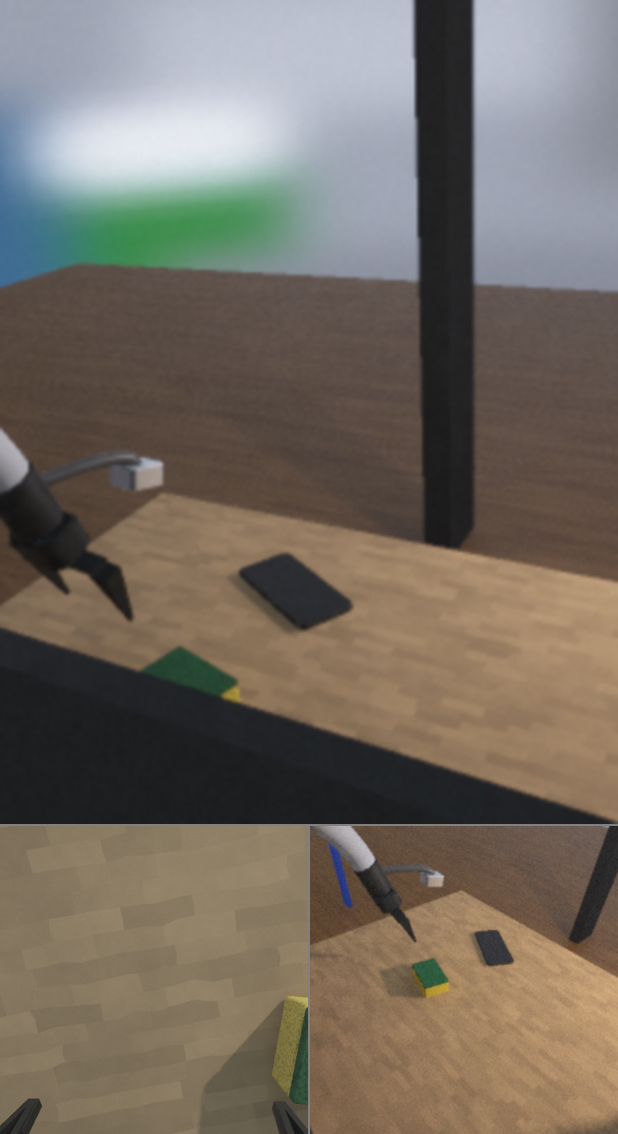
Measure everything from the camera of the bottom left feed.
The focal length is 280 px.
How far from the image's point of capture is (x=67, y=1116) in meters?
0.192

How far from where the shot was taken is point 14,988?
0.181 meters

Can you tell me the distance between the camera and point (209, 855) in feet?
0.540

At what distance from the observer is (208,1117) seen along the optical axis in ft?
0.615

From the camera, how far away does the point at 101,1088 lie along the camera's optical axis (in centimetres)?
18.8

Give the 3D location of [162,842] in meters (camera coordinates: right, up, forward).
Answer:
(0.005, 0.077, 0.165)

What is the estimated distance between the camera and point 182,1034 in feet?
0.590

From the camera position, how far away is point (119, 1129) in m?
0.192

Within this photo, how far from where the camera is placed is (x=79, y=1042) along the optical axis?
18.4 centimetres

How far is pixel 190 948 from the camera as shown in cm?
17.2

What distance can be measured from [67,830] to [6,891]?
0.160ft

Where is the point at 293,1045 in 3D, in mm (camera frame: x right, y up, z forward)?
(80, -38, 153)

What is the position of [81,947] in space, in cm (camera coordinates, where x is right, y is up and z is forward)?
(-4.3, 1.9, 17.5)
